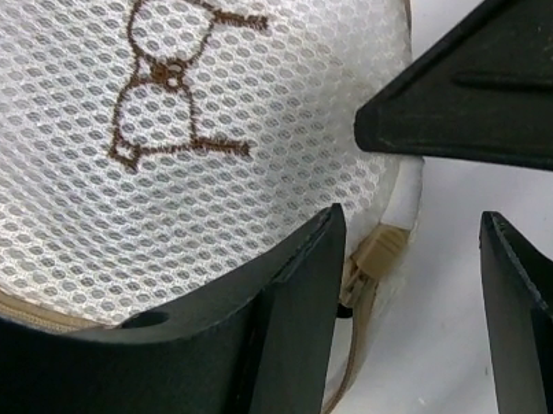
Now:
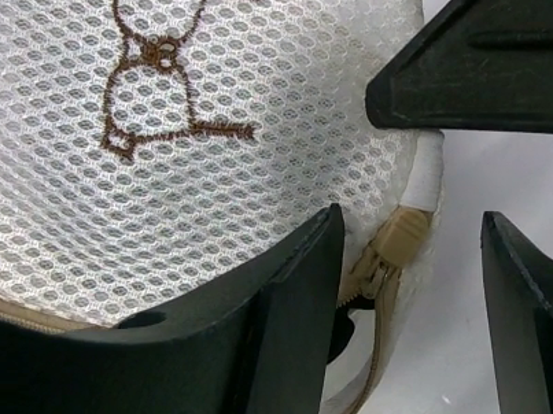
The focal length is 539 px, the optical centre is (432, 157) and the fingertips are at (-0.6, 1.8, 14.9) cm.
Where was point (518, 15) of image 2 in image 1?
[497, 59]
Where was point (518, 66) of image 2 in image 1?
[494, 104]
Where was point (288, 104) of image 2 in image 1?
[283, 126]
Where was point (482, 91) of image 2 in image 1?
[461, 124]
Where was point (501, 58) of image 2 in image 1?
[480, 96]
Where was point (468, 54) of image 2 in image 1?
[451, 90]
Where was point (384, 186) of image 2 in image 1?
[367, 205]
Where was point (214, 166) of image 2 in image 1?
[212, 179]
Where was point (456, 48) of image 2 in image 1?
[440, 84]
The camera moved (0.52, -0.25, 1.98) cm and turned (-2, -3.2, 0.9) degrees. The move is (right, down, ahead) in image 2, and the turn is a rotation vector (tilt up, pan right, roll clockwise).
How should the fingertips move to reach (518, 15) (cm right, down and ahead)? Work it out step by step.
Same point in image 1: (497, 59)
Lens distortion: too large to triangulate
Estimated depth ≈ 13.8 cm
Right of the camera = (x - centre x) * depth / focal length = (518 - 432) * 13.8 / 539 = 2.2 cm
Down from the camera = (y - centre y) * depth / focal length = (15 - 157) * 13.8 / 539 = -3.6 cm
Offset = (right, down, depth) - fingertips = (2.2, -3.6, 13.8) - (-0.6, 1.8, 14.9) = (2.8, -5.4, -1.1) cm
If I closed now, would that point be between the fingertips? no
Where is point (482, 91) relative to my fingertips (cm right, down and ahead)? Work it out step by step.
Same point in image 1: (461, 124)
Lens distortion: too large to triangulate
Estimated depth ≈ 14.3 cm
Right of the camera = (x - centre x) * depth / focal length = (482 - 432) * 14.3 / 539 = 1.3 cm
Down from the camera = (y - centre y) * depth / focal length = (91 - 157) * 14.3 / 539 = -1.8 cm
Offset = (right, down, depth) - fingertips = (1.3, -1.8, 14.3) - (-0.6, 1.8, 14.9) = (1.9, -3.6, -0.6) cm
If I closed now, would that point be between the fingertips? no
